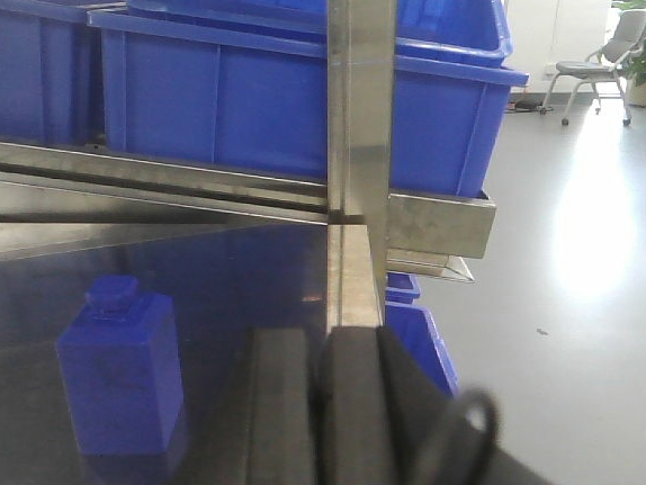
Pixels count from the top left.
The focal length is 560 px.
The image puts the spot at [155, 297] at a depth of 29 cm.
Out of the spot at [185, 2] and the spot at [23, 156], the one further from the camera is the spot at [185, 2].
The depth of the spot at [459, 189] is 64 cm.
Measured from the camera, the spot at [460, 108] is 60 cm away.
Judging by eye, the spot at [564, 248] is 207 cm from the camera.
